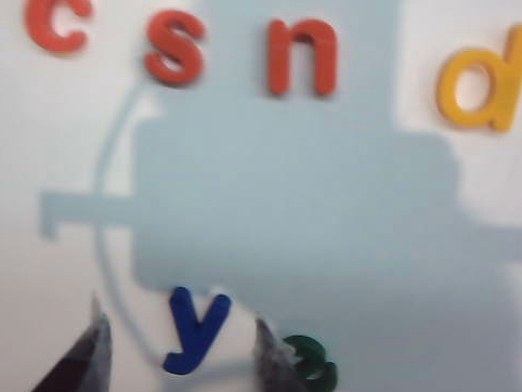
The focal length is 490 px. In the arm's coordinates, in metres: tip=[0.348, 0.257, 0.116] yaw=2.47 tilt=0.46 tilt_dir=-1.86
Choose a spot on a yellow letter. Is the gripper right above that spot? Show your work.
Yellow letter: at (507, 69)
Going straight down, the gripper lands at: (246, 212)
Offset right in the picture ≈ 0.078 m
Offset up in the picture ≈ 0.051 m
Picture right, in the arm's axes = (cos(yaw), sin(yaw)) = (cos(2.47), sin(2.47)) = (-0.783, 0.622)
Picture up, in the arm's axes = (-sin(yaw), cos(yaw)) = (-0.622, -0.783)
Move = offset right * picture right + offset up * picture up = 0.078 * (-0.783, 0.622) + 0.051 * (-0.622, -0.783) = (-0.093, 0.009) m
Goal = tip + move = (0.348, 0.257) + (-0.093, 0.009) = (0.255, 0.266) m
Distance to move = sqrt((-0.093)^2 + 0.009^2) = 0.093 m
Lined up (within 0.02 m)? 0.093 >= 0.02, so no
